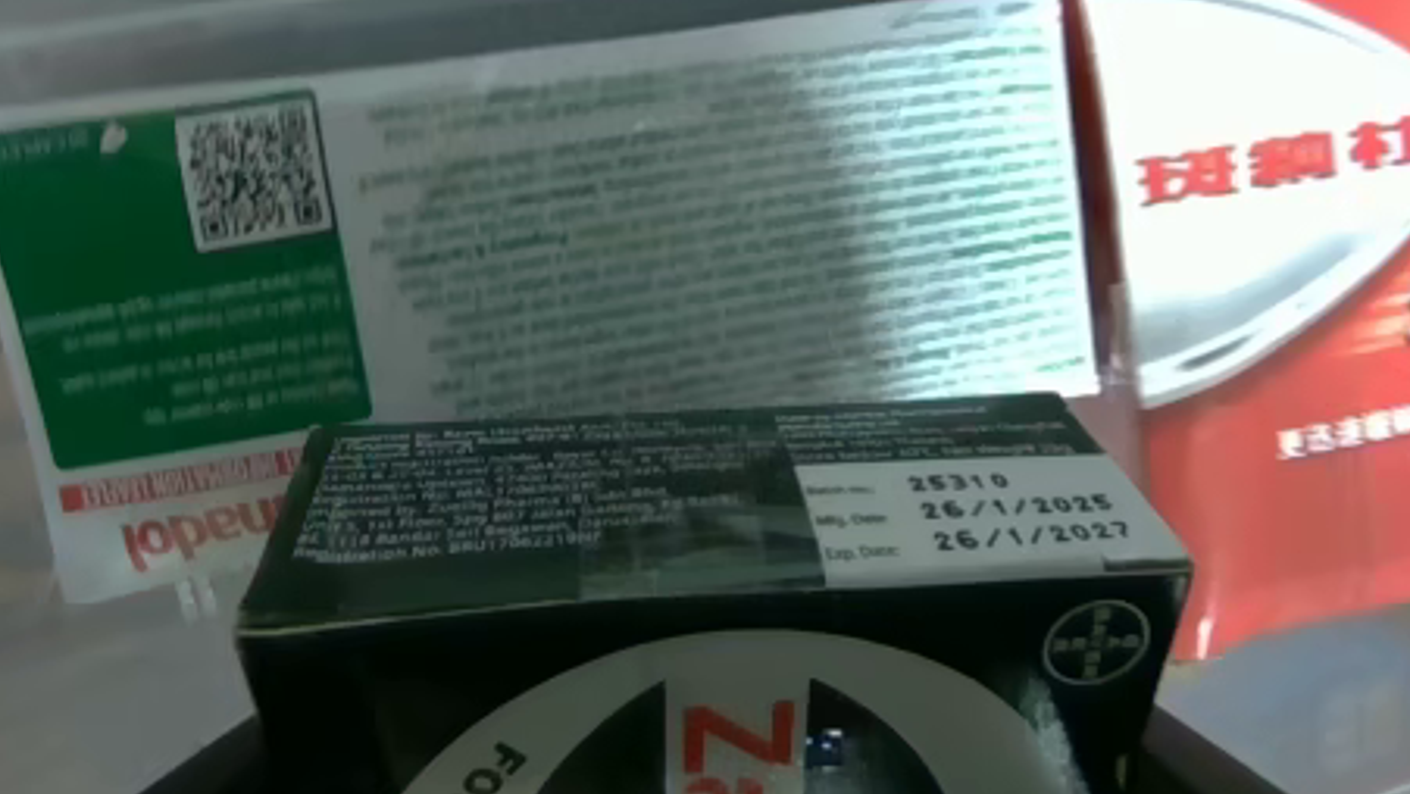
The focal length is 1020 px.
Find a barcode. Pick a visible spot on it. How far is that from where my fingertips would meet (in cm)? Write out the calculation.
Where the fingertips would meet: pixel (670, 727), depth ≈ 9.5 cm
Barcode: pixel (254, 182), depth ≈ 10.3 cm
Forward = object depth − fingertip depth = 10.3 − 9.5 = 0.8 cm
Right of the fingertips ≈ -4.2 cm
Down from the fingertips ≈ -5.2 cm
Total distance = √(forward² + right² + down²) = √(0.8² + (-4.2)² + (-5.2)²) = 6.7 cm
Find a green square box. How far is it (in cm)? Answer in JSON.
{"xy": [157, 211], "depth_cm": 10.1}
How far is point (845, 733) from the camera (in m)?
0.069
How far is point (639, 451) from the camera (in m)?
0.078
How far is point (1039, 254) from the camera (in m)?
0.119
